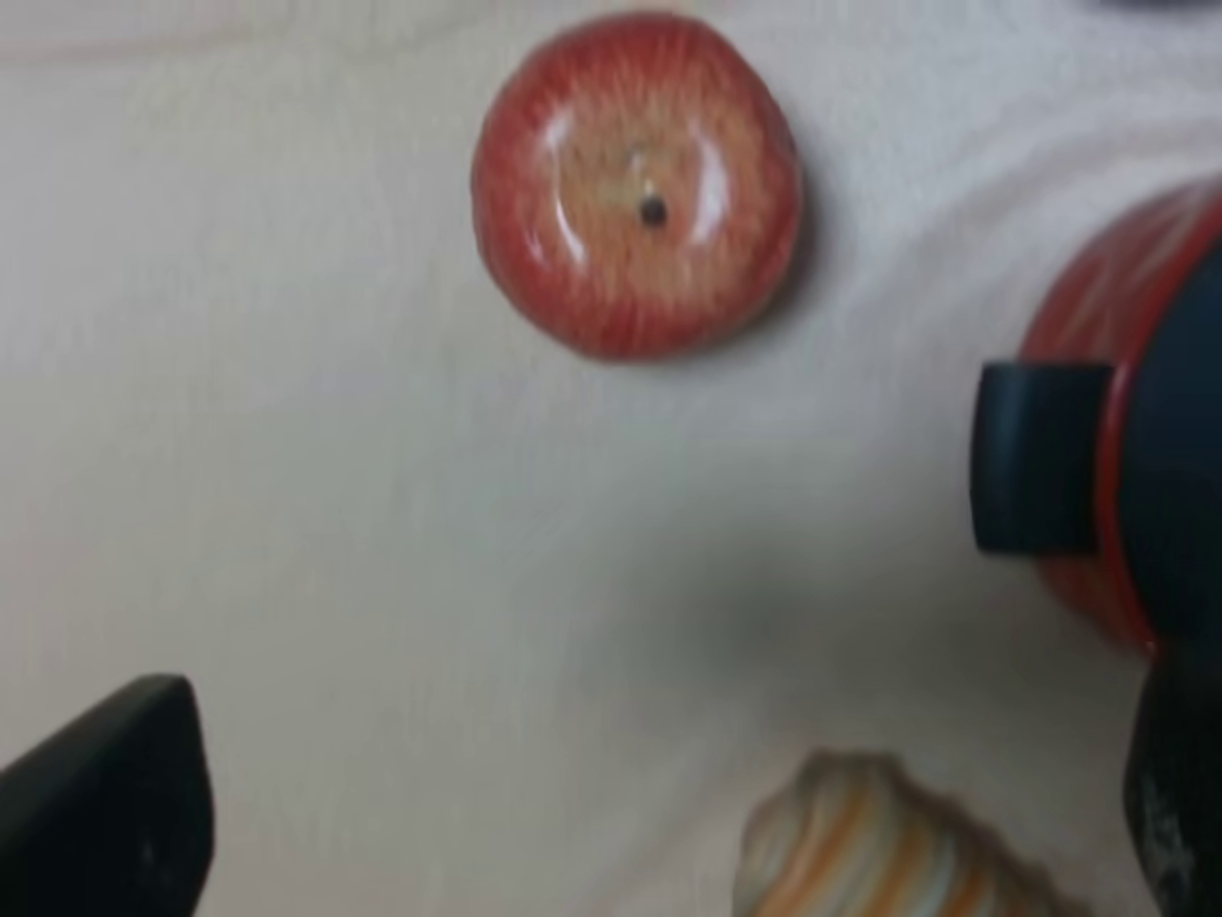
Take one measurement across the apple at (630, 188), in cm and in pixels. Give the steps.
True size ≈ 7.3 cm
Edges: (477, 244), (789, 131)
Size in pixels = √((789 - 477)² + (244 - 131)²) = 332 px
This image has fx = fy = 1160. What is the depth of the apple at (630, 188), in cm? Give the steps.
Distance = focal length × true size / size in pixels = 1160 × 7.3 / 332 = 25.5 cm
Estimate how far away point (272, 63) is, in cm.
31.1
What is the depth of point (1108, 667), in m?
0.341
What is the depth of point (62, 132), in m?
0.311
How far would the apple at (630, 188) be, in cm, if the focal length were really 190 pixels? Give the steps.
Distance = focal length × true size / size in pixels = 190 × 7.3 / 332 = 4.2 cm
